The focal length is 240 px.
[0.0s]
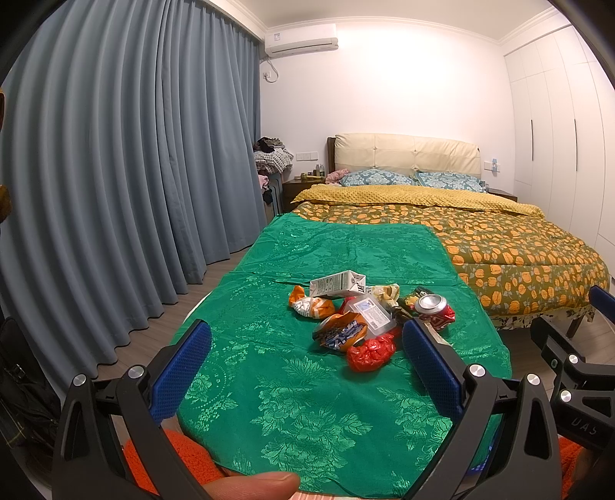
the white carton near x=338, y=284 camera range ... 0.4 meters
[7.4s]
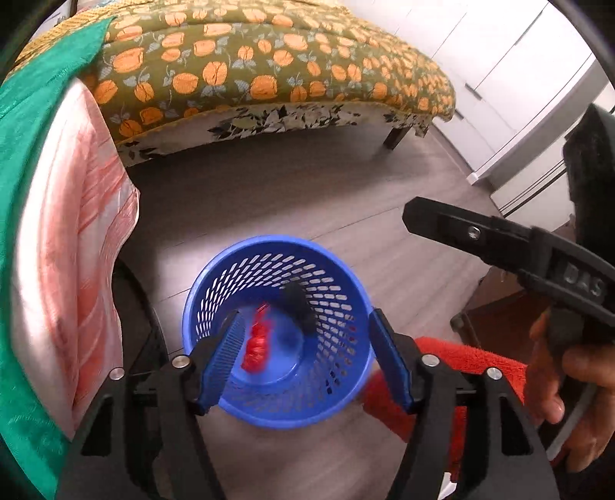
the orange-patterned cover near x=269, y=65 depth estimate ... 0.3 meters
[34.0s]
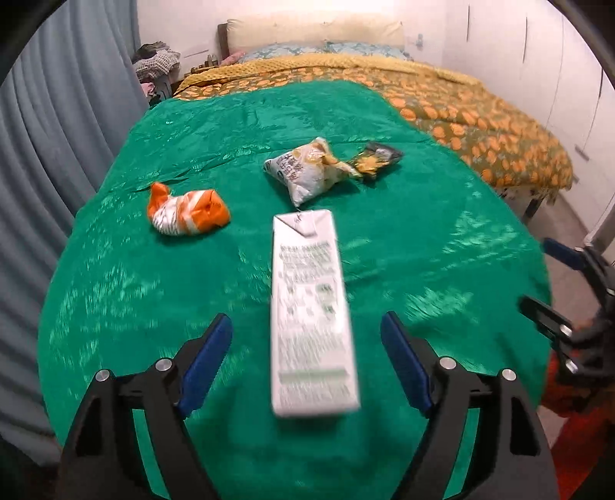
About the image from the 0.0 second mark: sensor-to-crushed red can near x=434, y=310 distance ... 0.4 meters
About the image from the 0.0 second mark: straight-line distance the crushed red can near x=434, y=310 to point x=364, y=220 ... 0.7 meters
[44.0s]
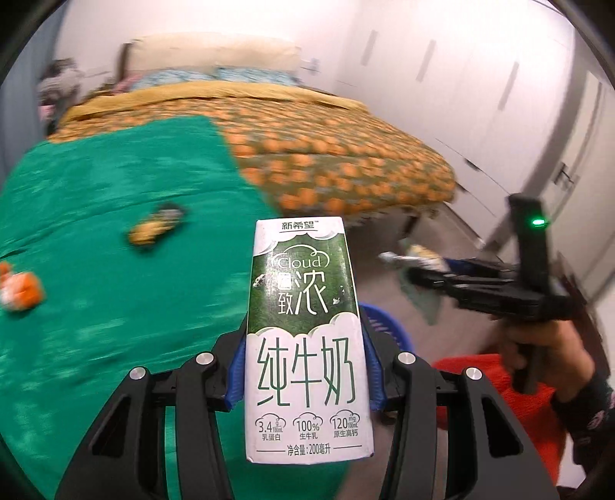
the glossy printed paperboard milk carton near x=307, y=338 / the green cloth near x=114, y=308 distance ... 0.2 meters
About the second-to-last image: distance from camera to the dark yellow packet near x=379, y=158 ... 0.3 meters
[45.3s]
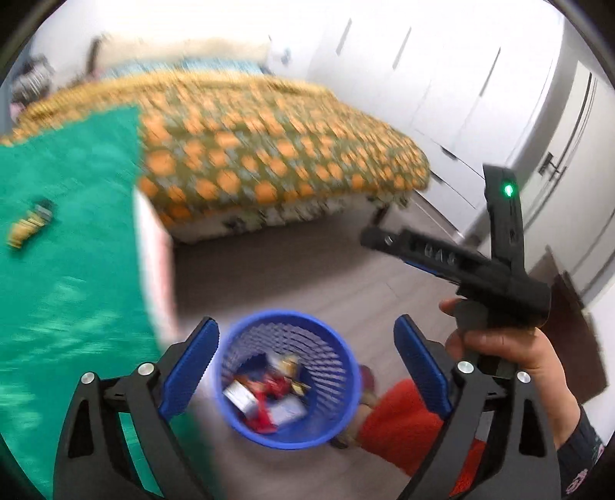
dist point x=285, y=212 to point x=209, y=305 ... 0.4 meters
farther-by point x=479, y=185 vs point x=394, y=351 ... 0.5 meters
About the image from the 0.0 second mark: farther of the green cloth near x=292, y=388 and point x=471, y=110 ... Point x=471, y=110
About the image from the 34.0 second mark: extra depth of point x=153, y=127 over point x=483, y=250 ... 0.2 meters
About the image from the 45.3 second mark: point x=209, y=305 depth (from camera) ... 0.6 meters
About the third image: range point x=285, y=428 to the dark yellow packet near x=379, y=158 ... 0.3 meters
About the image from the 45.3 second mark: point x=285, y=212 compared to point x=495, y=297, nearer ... Point x=495, y=297
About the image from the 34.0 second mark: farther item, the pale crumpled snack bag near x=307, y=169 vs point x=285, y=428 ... The pale crumpled snack bag near x=307, y=169
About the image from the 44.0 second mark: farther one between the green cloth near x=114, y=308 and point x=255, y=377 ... The green cloth near x=114, y=308
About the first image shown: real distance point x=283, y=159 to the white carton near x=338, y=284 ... 2.3 meters
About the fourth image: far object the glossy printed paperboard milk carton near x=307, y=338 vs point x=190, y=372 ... The glossy printed paperboard milk carton near x=307, y=338
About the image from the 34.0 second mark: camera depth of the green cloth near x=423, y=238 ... 0.2 meters
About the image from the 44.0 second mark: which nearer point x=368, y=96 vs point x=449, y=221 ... Point x=449, y=221
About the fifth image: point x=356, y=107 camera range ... 1.8 meters
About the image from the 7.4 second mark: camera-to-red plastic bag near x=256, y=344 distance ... 0.4 meters
